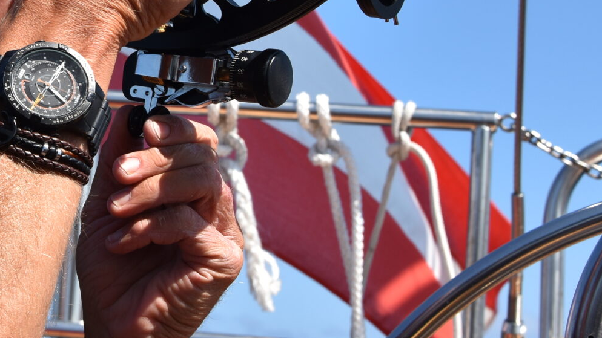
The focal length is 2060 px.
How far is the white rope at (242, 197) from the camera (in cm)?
245.0
